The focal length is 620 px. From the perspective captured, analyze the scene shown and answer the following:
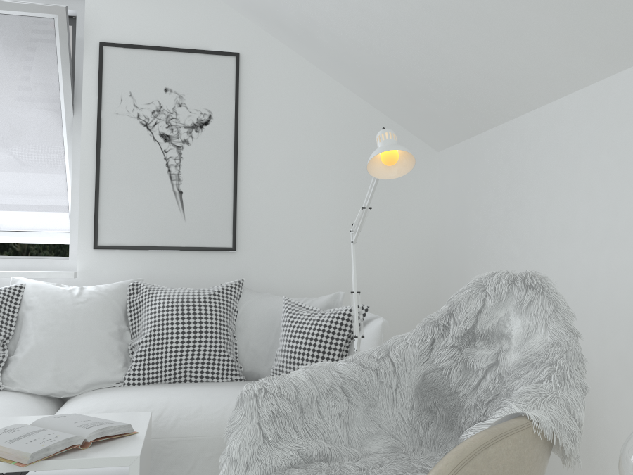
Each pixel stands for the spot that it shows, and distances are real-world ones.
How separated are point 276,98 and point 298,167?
0.40 metres

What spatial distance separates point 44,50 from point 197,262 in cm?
133

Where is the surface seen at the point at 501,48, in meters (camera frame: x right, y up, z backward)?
(0.69, 0.70, -2.31)

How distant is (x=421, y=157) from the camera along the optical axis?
11.7ft

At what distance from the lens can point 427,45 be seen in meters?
2.59

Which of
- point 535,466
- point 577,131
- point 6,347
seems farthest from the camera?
point 6,347

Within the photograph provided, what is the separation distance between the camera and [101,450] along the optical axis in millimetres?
1556

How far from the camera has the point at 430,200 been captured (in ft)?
11.7

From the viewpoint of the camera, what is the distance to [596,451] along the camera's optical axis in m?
2.14

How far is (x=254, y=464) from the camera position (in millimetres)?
1506

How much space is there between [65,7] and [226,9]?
0.81 meters

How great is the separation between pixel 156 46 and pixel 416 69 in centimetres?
139

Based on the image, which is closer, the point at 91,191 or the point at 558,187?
the point at 558,187

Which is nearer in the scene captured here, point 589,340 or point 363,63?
point 589,340

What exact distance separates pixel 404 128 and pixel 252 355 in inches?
62.1

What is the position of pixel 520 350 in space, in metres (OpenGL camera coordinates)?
(0.52, -0.29, -1.58)

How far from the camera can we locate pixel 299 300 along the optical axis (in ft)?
9.54

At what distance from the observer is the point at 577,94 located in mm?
2276

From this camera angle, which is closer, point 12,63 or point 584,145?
point 584,145

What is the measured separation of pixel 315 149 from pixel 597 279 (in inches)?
68.4

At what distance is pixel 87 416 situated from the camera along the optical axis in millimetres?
1759

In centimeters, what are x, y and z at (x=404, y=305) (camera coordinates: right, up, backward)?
(49, -38, -351)

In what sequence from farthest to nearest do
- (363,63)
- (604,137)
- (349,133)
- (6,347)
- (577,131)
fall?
(349,133)
(363,63)
(6,347)
(577,131)
(604,137)
